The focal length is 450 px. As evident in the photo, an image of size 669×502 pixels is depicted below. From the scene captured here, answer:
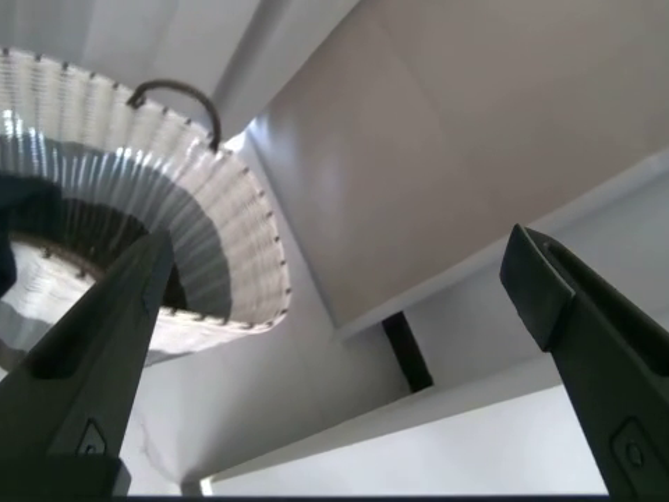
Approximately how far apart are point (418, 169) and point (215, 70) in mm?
548

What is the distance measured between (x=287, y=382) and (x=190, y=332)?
63.4cm

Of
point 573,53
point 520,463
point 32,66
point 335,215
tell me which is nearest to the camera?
point 520,463

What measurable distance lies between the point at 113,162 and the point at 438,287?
773 mm

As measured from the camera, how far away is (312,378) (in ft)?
4.063

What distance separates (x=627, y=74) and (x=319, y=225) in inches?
31.92

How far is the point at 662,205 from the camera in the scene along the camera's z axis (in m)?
0.873

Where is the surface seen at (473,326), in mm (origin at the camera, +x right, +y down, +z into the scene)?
(363, 201, 1214)

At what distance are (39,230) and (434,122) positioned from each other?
908 mm

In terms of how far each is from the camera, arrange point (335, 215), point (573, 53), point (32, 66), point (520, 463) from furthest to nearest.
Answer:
point (335, 215) > point (573, 53) > point (32, 66) > point (520, 463)

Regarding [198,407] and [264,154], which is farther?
[264,154]

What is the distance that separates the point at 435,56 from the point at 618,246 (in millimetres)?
590

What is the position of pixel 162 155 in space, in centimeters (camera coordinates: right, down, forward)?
(-29.2, -16.2, 74.3)

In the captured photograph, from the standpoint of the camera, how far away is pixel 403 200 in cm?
118.3

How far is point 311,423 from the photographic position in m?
1.172

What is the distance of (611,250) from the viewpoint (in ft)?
3.068

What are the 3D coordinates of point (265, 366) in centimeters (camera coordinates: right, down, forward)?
(-18.0, 29.7, 115.3)

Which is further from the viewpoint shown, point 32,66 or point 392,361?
point 392,361

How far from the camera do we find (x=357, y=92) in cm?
125.1

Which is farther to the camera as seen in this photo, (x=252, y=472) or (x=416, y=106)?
(x=416, y=106)

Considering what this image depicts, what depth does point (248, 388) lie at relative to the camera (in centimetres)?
109.7

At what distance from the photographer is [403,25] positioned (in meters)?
1.149

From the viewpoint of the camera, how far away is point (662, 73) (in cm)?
84.0
